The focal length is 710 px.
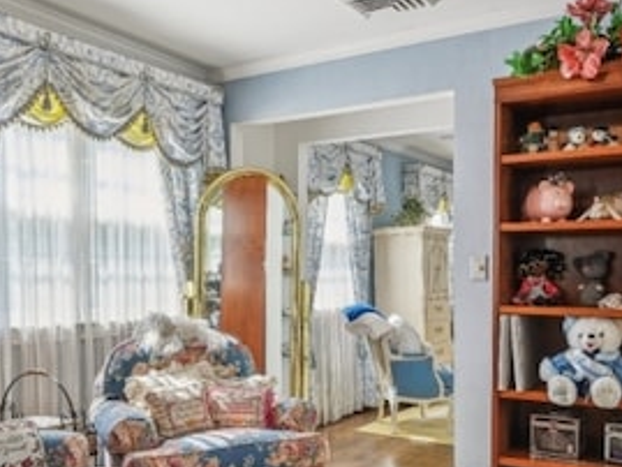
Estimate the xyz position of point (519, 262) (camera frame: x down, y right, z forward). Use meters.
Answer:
(0.15, 0.99, 3.39)

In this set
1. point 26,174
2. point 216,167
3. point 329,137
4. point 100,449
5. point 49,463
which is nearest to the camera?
point 49,463

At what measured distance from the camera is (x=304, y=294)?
490cm

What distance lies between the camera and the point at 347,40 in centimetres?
413

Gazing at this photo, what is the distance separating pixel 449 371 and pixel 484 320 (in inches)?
95.1

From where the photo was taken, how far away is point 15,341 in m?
3.41

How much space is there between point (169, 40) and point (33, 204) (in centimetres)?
129

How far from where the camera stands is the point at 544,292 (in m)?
3.20

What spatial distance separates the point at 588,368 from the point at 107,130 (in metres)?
2.66

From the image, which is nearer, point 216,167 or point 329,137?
point 216,167

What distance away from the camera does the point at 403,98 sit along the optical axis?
3.99 metres

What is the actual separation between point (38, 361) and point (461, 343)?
2.17 m

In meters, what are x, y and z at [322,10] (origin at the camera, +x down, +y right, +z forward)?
(-1.10, 0.06, 3.72)

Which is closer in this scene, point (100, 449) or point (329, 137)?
point (100, 449)

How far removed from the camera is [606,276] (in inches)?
128

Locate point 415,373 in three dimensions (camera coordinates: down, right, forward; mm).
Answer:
(1120, 826, 5518)

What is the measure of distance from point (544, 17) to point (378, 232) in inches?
130

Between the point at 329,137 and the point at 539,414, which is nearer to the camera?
the point at 539,414

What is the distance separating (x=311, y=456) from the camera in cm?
294

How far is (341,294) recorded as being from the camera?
6.24 m

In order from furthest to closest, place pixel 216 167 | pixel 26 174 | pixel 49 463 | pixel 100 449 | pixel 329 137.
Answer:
pixel 329 137 → pixel 216 167 → pixel 26 174 → pixel 100 449 → pixel 49 463

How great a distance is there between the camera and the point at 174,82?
4.28 metres

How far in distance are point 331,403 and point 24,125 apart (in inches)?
136
